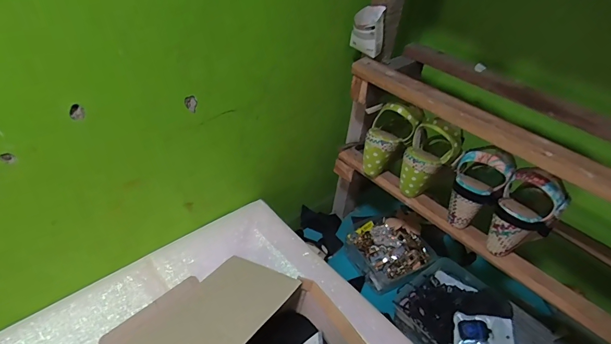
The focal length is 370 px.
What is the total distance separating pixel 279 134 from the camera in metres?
0.738

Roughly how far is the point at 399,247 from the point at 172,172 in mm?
499

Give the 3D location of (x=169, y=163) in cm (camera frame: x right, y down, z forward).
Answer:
(-21.6, -1.3, 58.4)

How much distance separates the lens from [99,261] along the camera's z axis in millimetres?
607

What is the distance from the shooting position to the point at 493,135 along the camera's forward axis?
52.4 cm

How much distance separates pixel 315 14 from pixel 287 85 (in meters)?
0.133

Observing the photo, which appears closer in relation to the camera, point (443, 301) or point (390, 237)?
point (443, 301)

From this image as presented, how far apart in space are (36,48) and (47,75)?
3.0 centimetres

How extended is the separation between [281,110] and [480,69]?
0.376 m

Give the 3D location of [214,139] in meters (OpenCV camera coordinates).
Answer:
(-0.155, -0.055, 0.625)

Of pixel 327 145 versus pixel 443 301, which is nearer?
pixel 443 301

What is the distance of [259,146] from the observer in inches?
28.09

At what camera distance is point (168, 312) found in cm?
56.6

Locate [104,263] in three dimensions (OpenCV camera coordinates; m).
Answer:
(-0.336, 0.153, 0.613)

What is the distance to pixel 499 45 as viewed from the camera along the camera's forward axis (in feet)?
3.125

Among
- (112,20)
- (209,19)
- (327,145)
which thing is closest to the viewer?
(112,20)

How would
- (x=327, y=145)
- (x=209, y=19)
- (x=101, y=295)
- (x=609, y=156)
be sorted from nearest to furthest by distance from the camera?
1. (x=209, y=19)
2. (x=101, y=295)
3. (x=609, y=156)
4. (x=327, y=145)

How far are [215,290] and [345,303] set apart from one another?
213 millimetres

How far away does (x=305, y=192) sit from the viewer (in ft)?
3.007

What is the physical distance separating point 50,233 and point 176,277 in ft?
0.658

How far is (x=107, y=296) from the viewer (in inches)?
23.12

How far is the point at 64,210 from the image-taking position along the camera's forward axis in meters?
0.515

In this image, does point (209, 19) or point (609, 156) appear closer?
point (209, 19)
